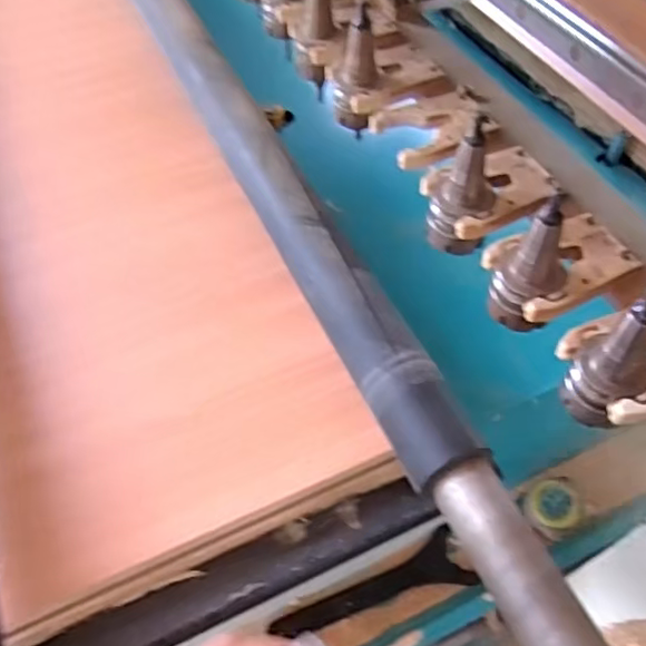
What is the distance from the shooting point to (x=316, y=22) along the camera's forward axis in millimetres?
663

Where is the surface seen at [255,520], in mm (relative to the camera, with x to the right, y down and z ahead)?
(-60, 177, 610)

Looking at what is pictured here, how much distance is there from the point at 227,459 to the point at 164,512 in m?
0.073

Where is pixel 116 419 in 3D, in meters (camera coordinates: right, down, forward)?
(-0.196, 0.091, 0.647)

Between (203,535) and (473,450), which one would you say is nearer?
(473,450)

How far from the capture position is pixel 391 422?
21.89 inches

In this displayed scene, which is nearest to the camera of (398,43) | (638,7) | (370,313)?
(638,7)

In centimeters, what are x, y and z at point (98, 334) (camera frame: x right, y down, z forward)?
(-22.7, 1.2, 68.6)

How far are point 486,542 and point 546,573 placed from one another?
0.044 metres

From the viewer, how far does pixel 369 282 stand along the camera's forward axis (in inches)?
24.02

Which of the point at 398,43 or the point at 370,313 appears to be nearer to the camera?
the point at 370,313

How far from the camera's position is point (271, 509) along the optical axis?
614 millimetres

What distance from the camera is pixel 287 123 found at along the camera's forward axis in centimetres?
101.9

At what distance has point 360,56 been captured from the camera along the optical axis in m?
0.605

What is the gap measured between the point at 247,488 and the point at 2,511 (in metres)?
0.209

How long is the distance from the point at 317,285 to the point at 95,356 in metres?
0.235

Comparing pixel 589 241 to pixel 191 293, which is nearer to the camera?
pixel 589 241

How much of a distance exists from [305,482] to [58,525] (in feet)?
0.709

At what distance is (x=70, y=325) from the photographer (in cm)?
68.9

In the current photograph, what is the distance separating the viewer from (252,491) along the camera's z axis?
62.1cm

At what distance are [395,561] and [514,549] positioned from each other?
0.935 ft

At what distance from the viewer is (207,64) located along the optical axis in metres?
0.835

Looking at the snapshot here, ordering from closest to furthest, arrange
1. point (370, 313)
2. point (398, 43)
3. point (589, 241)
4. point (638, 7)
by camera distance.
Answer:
point (638, 7) → point (589, 241) → point (370, 313) → point (398, 43)
